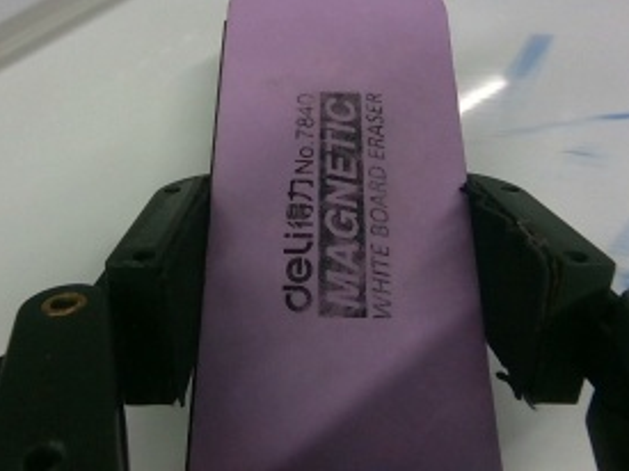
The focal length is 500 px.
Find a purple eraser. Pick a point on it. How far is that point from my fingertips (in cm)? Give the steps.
Where the fingertips would meet: at (330, 229), depth ≈ 11.4 cm
Purple eraser: at (344, 380), depth ≈ 7.6 cm
Ahead = object depth - fingertip depth = 7.6 - 11.4 = -3.8 cm
Right of the fingertips ≈ -0.1 cm
Down from the fingertips ≈ 2.1 cm
Total distance = √(ahead² + right² + down²) = √((-3.8)² + (-0.1)² + 2.1²) = 4.3 cm
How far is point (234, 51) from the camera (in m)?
0.097
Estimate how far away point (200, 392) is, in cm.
7.5
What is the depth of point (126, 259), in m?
0.069
